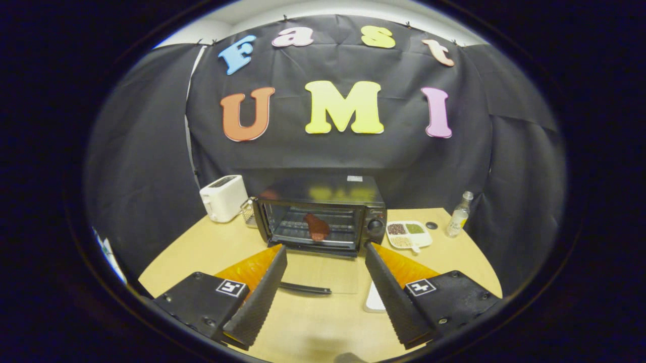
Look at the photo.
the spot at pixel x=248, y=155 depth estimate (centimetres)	73.3
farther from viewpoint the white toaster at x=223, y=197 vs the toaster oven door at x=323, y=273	white toaster
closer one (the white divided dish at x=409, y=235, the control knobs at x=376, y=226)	control knobs
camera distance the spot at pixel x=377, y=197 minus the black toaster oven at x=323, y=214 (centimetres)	-18.3
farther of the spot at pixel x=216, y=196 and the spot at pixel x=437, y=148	spot at pixel x=437, y=148
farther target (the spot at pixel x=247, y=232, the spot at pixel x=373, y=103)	spot at pixel x=373, y=103
